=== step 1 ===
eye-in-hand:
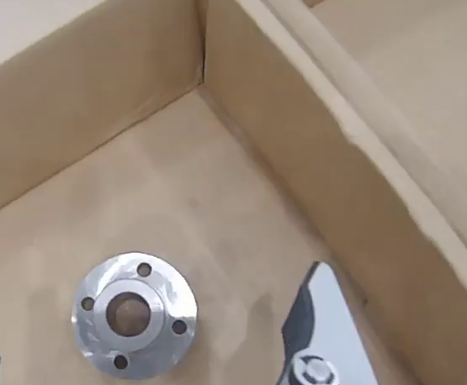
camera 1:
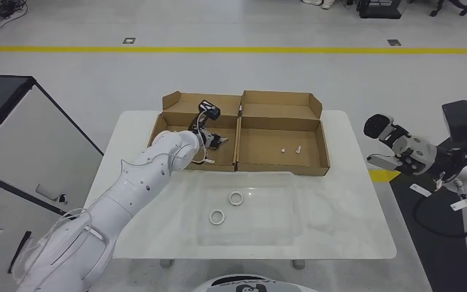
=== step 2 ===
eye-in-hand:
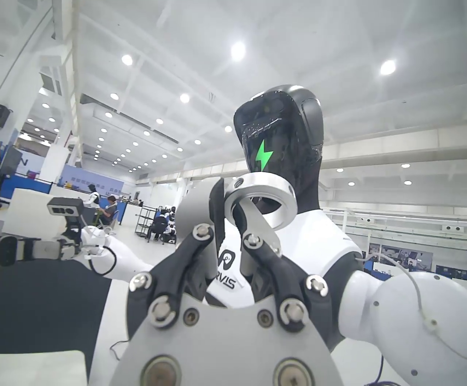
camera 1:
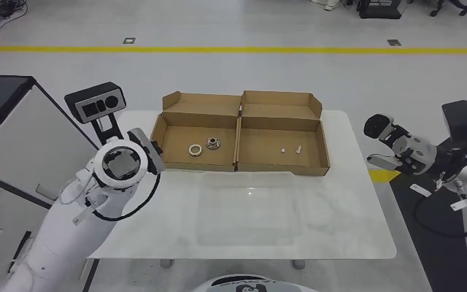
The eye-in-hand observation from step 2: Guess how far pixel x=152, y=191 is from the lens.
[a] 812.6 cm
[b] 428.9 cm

a

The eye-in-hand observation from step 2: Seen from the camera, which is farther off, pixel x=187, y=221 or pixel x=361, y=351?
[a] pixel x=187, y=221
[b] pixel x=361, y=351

b

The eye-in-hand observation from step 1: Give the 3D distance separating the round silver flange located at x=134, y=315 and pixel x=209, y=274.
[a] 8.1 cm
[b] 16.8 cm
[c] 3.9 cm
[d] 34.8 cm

c

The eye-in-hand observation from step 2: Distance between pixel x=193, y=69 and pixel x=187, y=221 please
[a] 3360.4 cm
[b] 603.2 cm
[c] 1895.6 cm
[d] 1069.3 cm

b

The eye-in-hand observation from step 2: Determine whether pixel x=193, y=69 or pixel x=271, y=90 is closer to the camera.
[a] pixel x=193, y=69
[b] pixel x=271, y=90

b

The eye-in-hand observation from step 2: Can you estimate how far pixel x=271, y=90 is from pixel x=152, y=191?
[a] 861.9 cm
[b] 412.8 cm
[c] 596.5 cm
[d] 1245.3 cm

a

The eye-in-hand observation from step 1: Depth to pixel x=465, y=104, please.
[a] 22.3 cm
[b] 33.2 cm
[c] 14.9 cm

a

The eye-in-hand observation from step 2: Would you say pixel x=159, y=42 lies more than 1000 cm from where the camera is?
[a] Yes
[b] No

b

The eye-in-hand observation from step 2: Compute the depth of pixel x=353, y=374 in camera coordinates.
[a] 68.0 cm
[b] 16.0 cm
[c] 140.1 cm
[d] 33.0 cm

c

